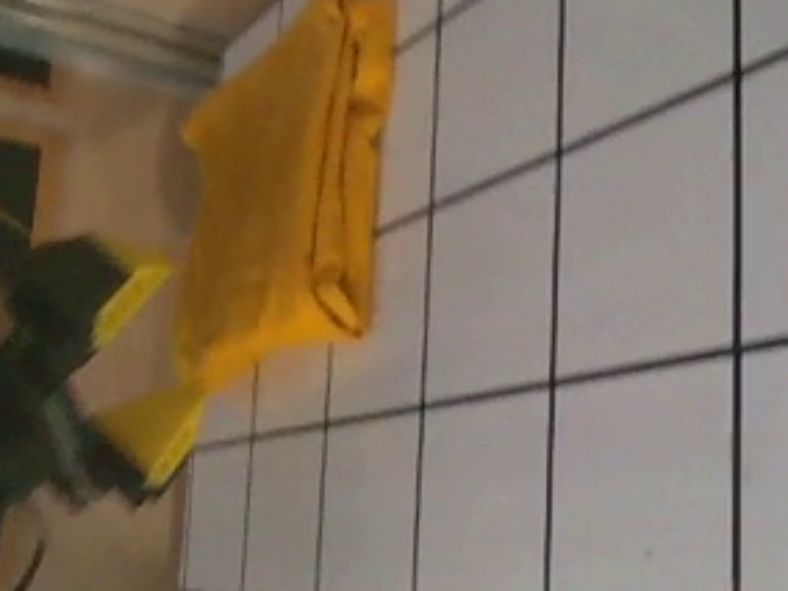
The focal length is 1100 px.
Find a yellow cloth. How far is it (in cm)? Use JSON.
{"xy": [276, 278], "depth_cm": 59.2}
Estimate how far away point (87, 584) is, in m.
0.779
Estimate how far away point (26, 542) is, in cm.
75.9
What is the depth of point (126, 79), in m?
0.829
